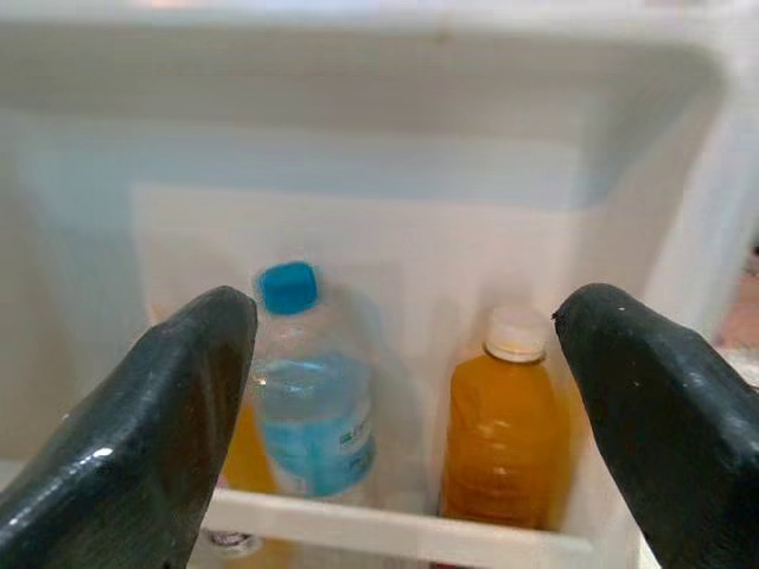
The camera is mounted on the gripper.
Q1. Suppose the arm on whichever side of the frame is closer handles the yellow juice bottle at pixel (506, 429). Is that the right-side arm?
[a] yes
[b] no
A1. [a] yes

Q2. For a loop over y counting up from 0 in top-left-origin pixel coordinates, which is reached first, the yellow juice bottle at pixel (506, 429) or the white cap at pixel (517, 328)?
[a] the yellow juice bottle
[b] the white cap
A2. [b] the white cap

